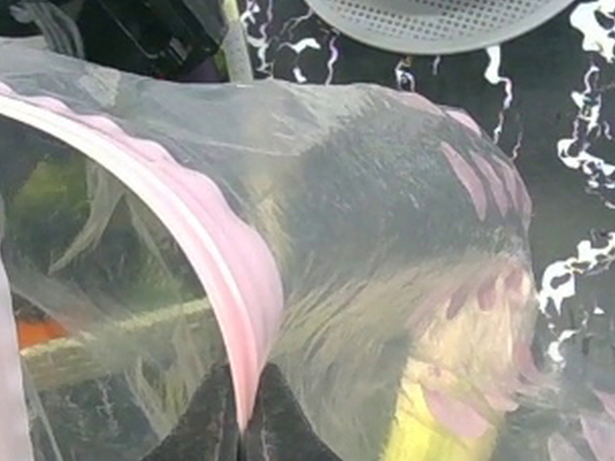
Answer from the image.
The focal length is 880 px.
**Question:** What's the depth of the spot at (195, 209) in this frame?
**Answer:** Estimated at 12.6 cm.

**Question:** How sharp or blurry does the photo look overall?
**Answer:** somewhat soft and blurry

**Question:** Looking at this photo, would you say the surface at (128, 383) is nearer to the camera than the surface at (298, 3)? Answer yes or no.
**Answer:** yes

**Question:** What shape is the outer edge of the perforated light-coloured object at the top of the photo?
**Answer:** curved, like part of a circle

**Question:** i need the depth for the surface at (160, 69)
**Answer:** Roughly 34.9 cm.

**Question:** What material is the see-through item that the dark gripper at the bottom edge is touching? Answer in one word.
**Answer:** plastic

